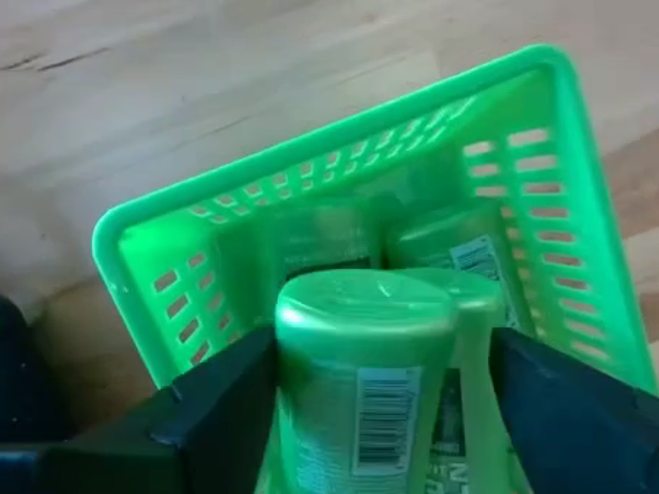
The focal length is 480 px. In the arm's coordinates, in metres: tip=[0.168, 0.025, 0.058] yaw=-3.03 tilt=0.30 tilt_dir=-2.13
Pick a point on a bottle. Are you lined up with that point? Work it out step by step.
Bottle: pixel (363, 320)
Going straight down, the gripper lands at: (382, 349)
Gap right in the picture: about -0.010 m
Gap up in the picture: about 0.012 m
Picture right, in the arm's axes = (cos(yaw), sin(yaw)) = (cos(-3.03), sin(-3.03)) = (-0.994, -0.111)
Picture up, in the arm's axes = (-sin(yaw), cos(yaw)) = (0.111, -0.994)
Move = gap right * picture right + gap up * picture up = -0.010 * (-0.994, -0.111) + 0.012 * (0.111, -0.994) = (0.011, -0.011) m
Goal = tip + move = (0.168, 0.025) + (0.011, -0.011) = (0.179, 0.014) m
Length of the move = sqrt(0.011^2 + (-0.011)^2) = 0.016 m
Lined up (within 0.02 m)? 0.016 < 0.02, so yes
